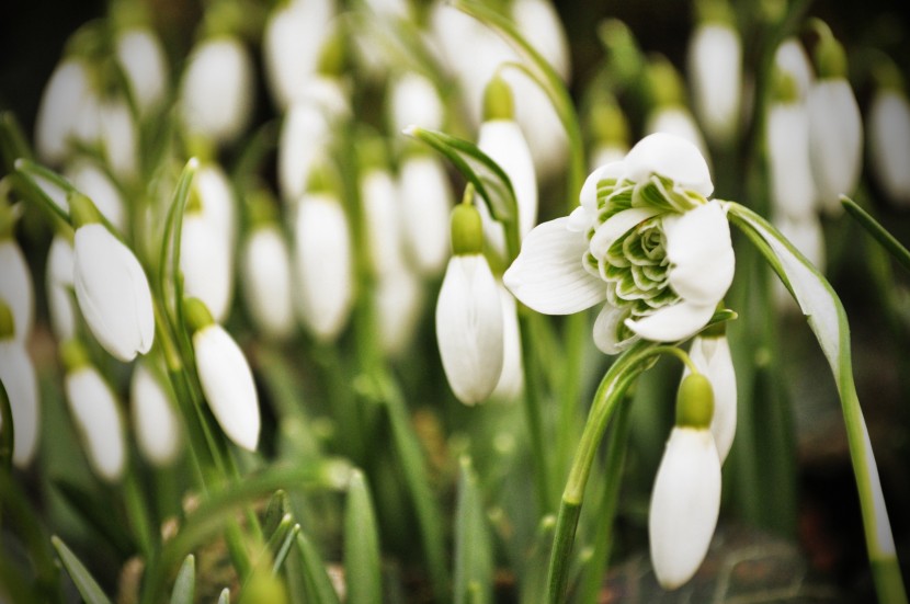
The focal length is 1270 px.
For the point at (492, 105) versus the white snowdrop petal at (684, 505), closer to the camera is the white snowdrop petal at (684, 505).
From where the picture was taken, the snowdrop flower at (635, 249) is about 168 millimetres away.
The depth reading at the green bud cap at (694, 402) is 163 millimetres.
